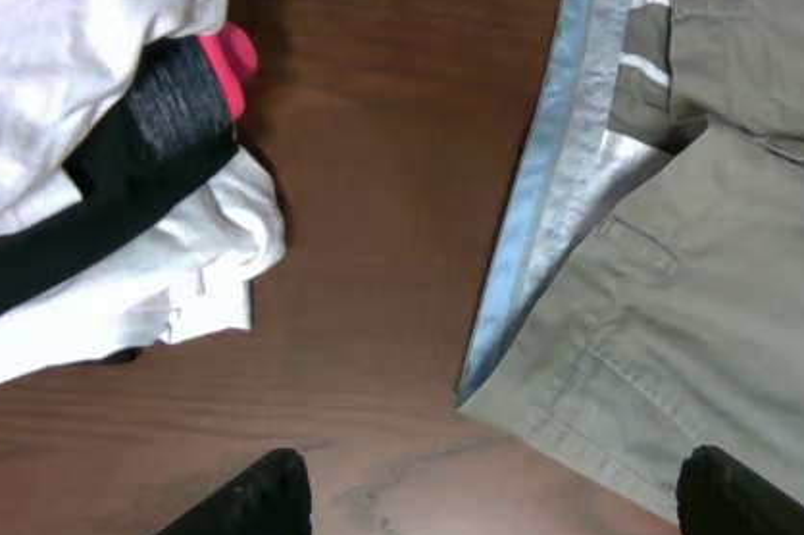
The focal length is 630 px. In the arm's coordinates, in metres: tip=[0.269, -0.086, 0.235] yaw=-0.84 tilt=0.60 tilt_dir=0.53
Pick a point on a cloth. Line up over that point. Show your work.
Cloth: at (156, 147)
Going straight down, the gripper lands at: (433, 381)
Error right in the picture: about -0.121 m
Error up in the picture: about 0.102 m
Picture right, in the arm's axes = (cos(yaw), sin(yaw)) = (cos(-0.84), sin(-0.84)) = (0.667, -0.745)
Picture up, in the arm's axes = (-sin(yaw), cos(yaw)) = (0.745, 0.667)
Move = error right * picture right + error up * picture up = -0.121 * (0.667, -0.745) + 0.102 * (0.745, 0.667) = (-0.005, 0.158) m
Goal = tip + move = (0.269, -0.086) + (-0.005, 0.158) = (0.264, 0.072) m
Length of the move = sqrt((-0.005)^2 + 0.158^2) = 0.158 m
Lined up already (within 0.02 m)? 0.158 >= 0.02, so no
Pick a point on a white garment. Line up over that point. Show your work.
White garment: at (166, 291)
Going straight down, the gripper lands at: (433, 381)
Error right in the picture: about -0.128 m
Error up in the picture: about 0.044 m
Picture right, in the arm's axes = (cos(yaw), sin(yaw)) = (cos(-0.84), sin(-0.84)) = (0.667, -0.745)
Picture up, in the arm's axes = (-sin(yaw), cos(yaw)) = (0.745, 0.667)
Move = error right * picture right + error up * picture up = -0.128 * (0.667, -0.745) + 0.044 * (0.745, 0.667) = (-0.053, 0.125) m
Goal = tip + move = (0.269, -0.086) + (-0.053, 0.125) = (0.216, 0.039) m
Length of the move = sqrt((-0.053)^2 + 0.125^2) = 0.136 m
Lined up already (within 0.02 m)? 0.136 >= 0.02, so no
